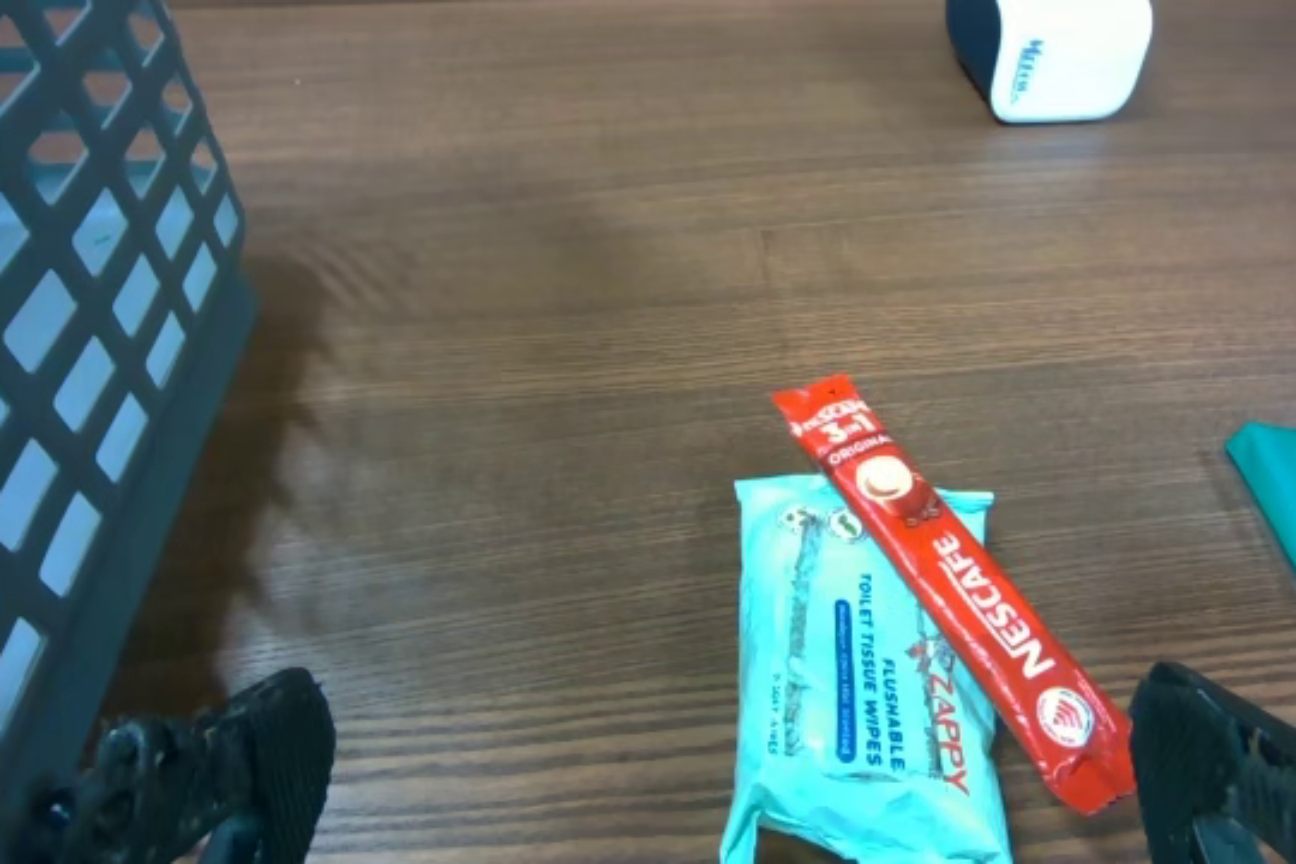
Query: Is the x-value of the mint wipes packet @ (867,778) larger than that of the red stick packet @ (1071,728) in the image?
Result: no
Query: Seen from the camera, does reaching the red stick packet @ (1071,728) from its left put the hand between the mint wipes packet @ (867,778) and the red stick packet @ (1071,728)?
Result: yes
